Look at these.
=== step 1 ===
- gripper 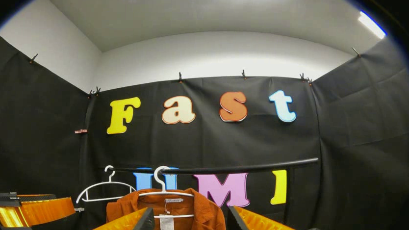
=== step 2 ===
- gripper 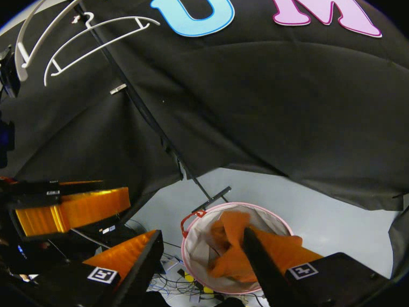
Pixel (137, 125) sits 0.965 m from the camera.
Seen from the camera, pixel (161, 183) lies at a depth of 1.253 m.
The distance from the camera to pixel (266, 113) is 0.611 m.
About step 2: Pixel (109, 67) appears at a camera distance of 0.700 m.
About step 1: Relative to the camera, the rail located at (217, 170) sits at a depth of 0.342 m.
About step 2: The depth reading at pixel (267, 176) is 1.057 m.
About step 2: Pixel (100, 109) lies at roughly 0.772 m from the camera.
